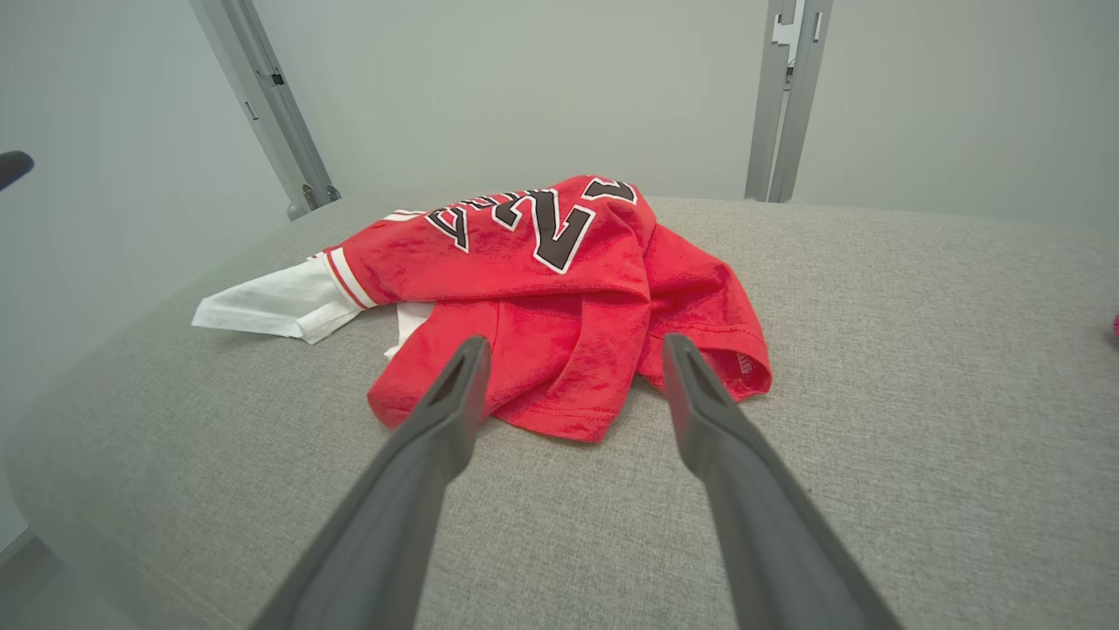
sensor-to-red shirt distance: 25.3 cm
